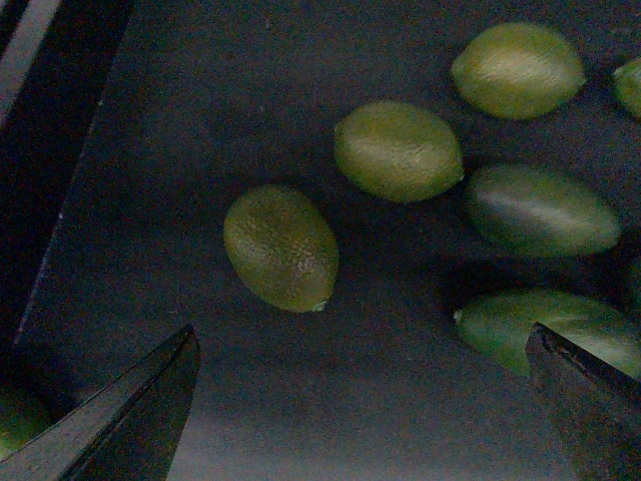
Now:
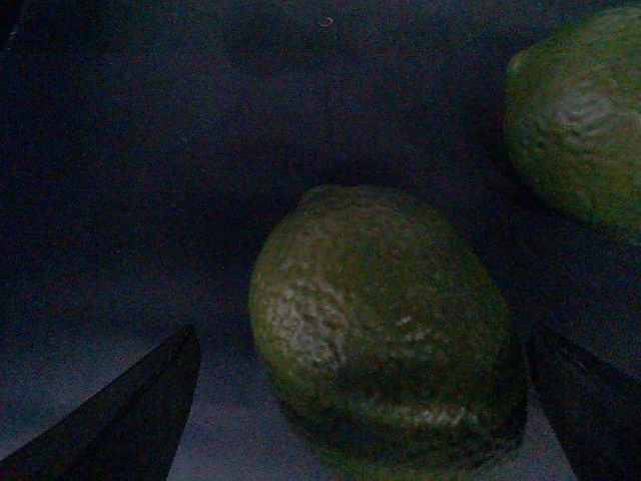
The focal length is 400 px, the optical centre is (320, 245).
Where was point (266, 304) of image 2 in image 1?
[230, 232]
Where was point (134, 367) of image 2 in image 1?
on the gripper
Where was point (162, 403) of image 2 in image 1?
on the gripper
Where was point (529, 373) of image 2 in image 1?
on the gripper
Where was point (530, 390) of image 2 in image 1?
on the gripper
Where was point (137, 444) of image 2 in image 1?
on the gripper
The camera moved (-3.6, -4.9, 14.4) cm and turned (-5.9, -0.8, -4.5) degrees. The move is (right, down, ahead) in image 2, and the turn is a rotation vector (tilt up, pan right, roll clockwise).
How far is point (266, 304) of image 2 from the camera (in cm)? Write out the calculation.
Same point in image 1: (230, 232)
Lens distortion: small
With the camera's turn undone = (230, 232) rotated by (5.9, 0.8, 4.5) degrees = (238, 184)
Shift in y = 184 − 304 = -120 px
Pixels from centre = 184 − 245 = -61 px
Depth = (focal length × move down − pixels from centre × move ahead) ÷ shift = (400 × (-4.9) − (-61) × 14.4) ÷ (-120) = (-1960 − (-878.4)) ÷ (-120) = -1081.6 ÷ (-120) = 9.0 cm
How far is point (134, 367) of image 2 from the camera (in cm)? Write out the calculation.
Same point in image 1: it moves with the camera, so can't triangulate
Estimated depth ≈ 8.0 cm
